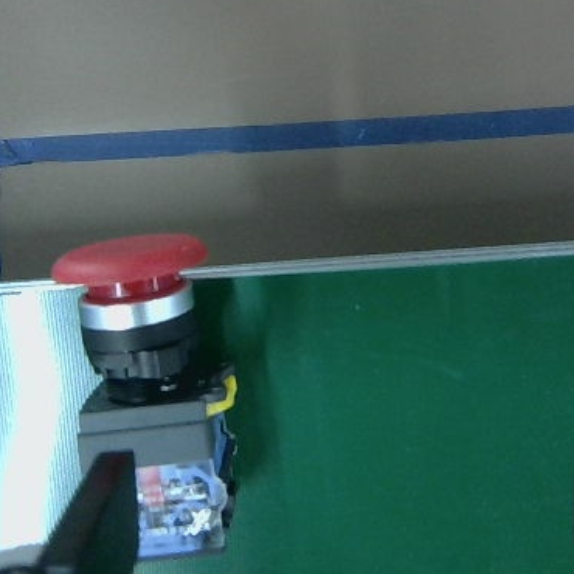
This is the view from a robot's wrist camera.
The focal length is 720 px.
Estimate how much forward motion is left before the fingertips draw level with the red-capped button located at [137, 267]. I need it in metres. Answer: 0.037 m
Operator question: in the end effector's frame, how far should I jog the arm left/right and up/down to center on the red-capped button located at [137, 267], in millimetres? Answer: left: 55 mm, then up: 36 mm
